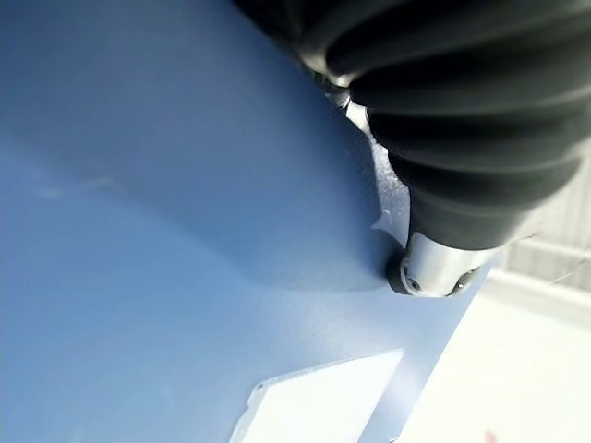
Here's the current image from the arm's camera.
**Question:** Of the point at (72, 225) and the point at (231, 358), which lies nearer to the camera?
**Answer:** the point at (72, 225)

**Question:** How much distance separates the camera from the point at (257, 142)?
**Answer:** 7.3 centimeters

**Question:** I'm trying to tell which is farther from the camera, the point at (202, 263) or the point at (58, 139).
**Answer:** the point at (202, 263)

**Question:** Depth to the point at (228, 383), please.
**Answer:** 9.6 centimeters

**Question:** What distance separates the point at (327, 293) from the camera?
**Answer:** 10.8 centimeters

